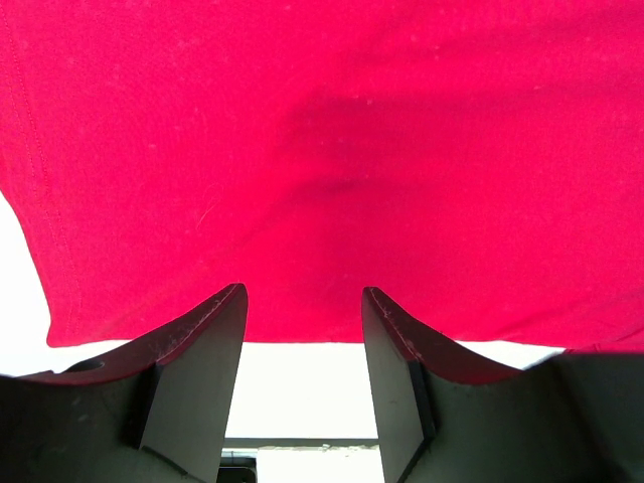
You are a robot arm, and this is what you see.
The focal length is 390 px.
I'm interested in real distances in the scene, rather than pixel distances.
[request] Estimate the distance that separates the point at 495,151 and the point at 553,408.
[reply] About 236 millimeters.
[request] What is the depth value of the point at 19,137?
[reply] About 237 millimeters.
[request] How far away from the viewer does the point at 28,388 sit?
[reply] About 42 millimeters.
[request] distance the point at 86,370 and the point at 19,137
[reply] About 238 millimeters.
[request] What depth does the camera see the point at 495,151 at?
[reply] About 244 millimeters.
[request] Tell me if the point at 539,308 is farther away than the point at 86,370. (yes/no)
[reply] Yes.
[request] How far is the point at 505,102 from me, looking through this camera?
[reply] About 234 millimeters.
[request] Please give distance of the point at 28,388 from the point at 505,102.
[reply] About 261 millimeters.
